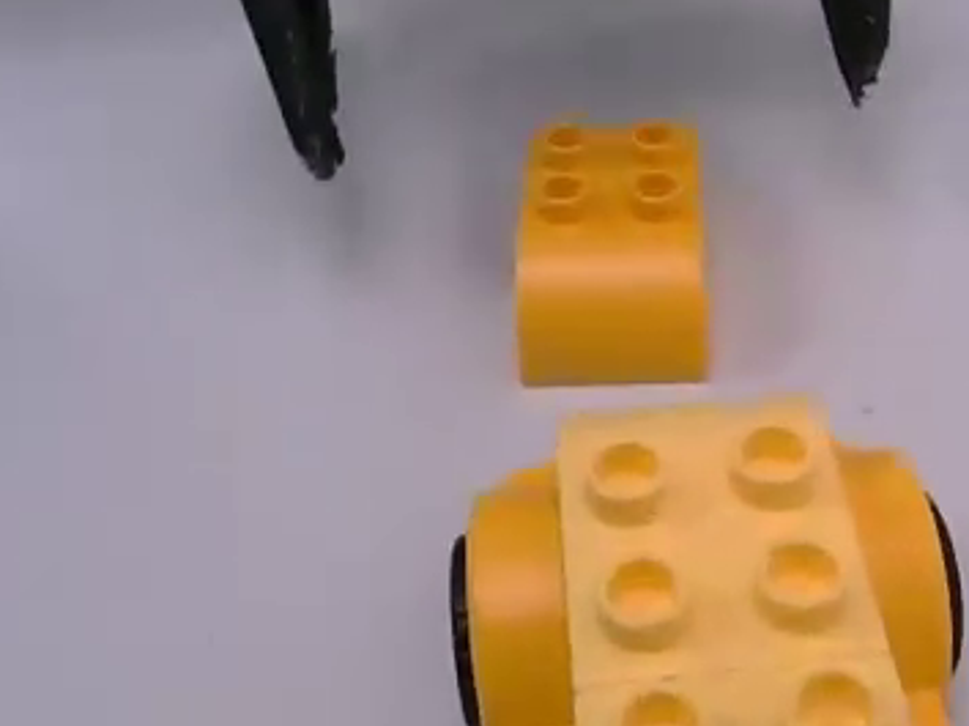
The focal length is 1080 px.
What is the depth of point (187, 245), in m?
0.22
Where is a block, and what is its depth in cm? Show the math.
Pixel: (611, 231)
Endpoints: (519, 256), (702, 250)
Size in the image = √((702 - 519)² + (256 - 250)²) = 183 px
True size ≈ 3.0 cm
Distance = focal length × true size / size in the image = 1080 × 3.0 / 183 = 17.7 cm
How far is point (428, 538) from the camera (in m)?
0.17
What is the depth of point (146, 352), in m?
0.20
